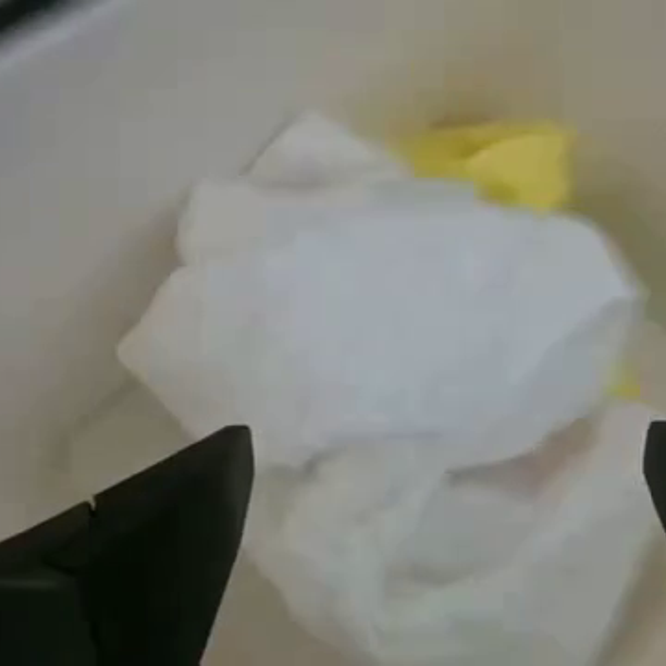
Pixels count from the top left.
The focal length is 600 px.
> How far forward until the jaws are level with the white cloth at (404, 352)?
95mm.
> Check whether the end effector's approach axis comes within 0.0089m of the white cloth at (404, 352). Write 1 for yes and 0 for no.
0
